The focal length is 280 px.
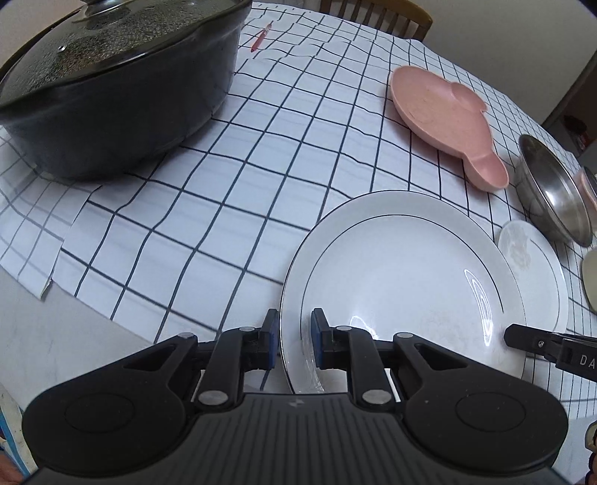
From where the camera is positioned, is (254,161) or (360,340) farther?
(254,161)

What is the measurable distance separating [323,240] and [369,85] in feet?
0.90

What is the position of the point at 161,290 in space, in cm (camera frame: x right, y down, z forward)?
(-9.1, 2.8, 17.4)

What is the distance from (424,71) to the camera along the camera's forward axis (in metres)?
0.33

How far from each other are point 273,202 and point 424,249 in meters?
0.12

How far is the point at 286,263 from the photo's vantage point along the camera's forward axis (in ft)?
0.65

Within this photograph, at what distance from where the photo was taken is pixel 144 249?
0.18 meters

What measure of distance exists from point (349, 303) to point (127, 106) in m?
0.19

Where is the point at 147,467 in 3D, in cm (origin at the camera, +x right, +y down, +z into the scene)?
(-2.8, 4.1, 3.5)

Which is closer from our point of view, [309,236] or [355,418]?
[355,418]

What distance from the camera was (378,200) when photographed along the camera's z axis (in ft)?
0.62

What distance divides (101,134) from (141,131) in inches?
1.21

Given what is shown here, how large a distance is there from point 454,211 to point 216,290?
0.19 meters

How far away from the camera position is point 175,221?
20.0 cm

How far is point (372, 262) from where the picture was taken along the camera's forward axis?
18.5cm

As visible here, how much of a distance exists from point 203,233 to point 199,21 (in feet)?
0.49

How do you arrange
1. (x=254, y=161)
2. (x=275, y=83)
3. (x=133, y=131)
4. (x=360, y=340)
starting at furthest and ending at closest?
(x=275, y=83), (x=254, y=161), (x=133, y=131), (x=360, y=340)

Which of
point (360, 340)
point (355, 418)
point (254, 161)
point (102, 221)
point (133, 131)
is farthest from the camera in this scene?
point (254, 161)

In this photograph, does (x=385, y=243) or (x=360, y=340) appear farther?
(x=385, y=243)

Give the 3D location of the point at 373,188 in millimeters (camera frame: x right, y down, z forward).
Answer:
(71, -54, 241)

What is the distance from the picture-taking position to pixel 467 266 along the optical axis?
0.19 meters

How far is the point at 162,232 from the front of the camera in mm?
192

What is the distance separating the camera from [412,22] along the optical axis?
724mm
